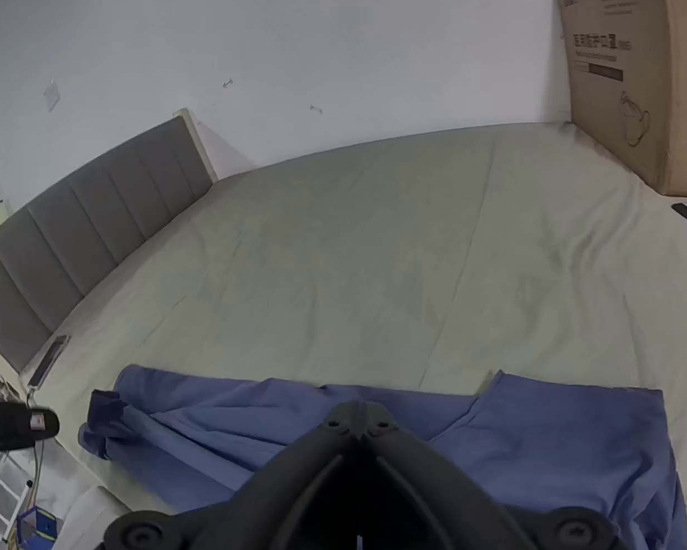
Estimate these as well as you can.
Looking through the camera, the point at x=260, y=278 is about 52.8 centimetres away.
The distance between the camera and the point at x=502, y=266 comes out to 38.0 centimetres.
In terms of distance to the camera, between the point at x=231, y=183 and the point at x=394, y=329 the larger belongs to the point at x=231, y=183.
Of the point at x=559, y=274 and the point at x=333, y=71, the one with the larger depth is the point at x=333, y=71.
